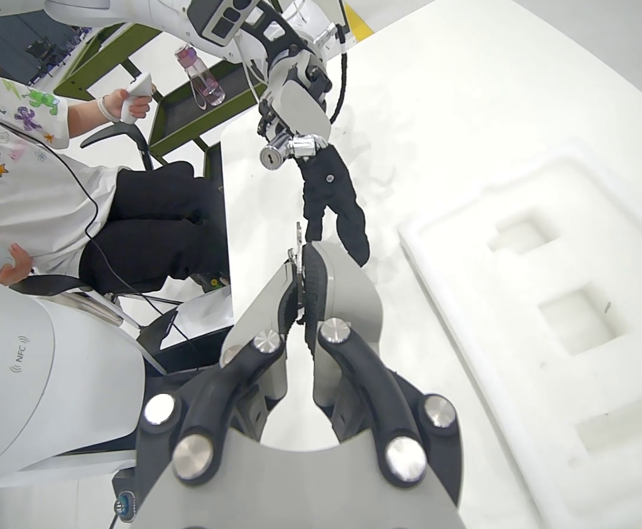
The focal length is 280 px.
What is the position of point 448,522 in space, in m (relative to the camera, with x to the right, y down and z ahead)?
(0.024, 0.049, 0.050)

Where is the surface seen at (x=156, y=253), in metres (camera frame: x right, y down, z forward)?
(-0.409, -0.027, 0.671)

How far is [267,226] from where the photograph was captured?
0.469 m

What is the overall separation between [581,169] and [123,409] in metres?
0.644

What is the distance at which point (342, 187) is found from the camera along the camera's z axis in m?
0.252

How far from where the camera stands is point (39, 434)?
0.889 feet

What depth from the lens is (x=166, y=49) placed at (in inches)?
110.80

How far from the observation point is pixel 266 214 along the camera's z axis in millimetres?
482

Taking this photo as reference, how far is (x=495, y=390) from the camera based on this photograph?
0.773 ft

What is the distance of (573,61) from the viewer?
1.172ft

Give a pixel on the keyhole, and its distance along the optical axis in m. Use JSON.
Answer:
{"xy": [269, 155], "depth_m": 0.213}

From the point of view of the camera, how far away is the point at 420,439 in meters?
0.064

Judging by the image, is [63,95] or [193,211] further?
[63,95]

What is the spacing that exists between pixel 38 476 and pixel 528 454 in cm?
51.9

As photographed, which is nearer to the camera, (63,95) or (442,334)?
(442,334)

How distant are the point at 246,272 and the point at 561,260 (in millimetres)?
396

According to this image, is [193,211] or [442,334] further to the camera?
[193,211]

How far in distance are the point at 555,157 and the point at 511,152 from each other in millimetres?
71
